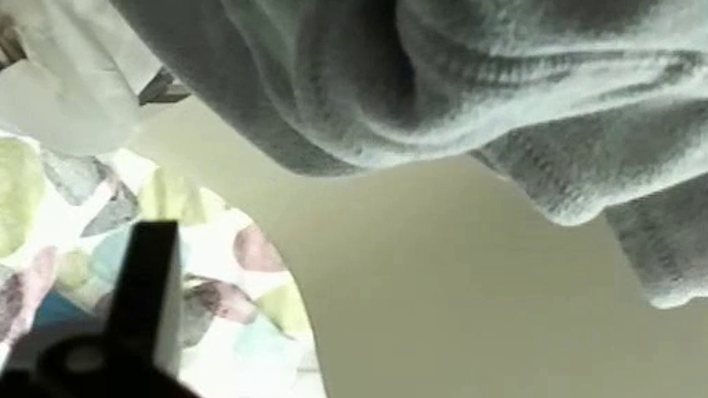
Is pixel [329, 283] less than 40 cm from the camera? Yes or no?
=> No
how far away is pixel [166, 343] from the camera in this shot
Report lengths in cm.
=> The camera is 13.2 cm from pixel [166, 343].
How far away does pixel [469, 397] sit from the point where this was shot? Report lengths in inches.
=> Roughly 24.3 in from the viewpoint.
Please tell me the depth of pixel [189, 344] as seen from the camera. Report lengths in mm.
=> Around 1394 mm.
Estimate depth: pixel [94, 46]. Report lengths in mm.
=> It's 417 mm away.
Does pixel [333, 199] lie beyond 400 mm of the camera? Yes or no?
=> Yes
